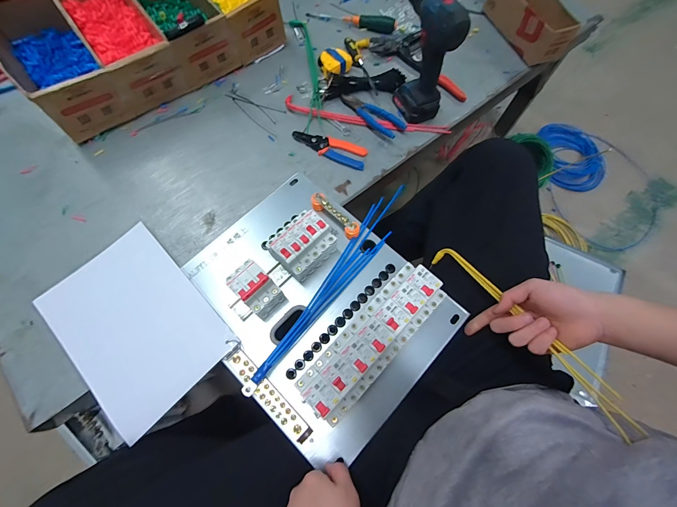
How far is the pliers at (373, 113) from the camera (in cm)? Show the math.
Opposite edges: (340, 97), (404, 131)
True span across the view: about 15.7 cm
Apparent span = sqrt((404 - 340)^2 + (131 - 97)^2) = 72 px
Focal length: about 310 px
Distance = focal length * true span / apparent span = 310 * 15.7 / 72 = 67.6 cm
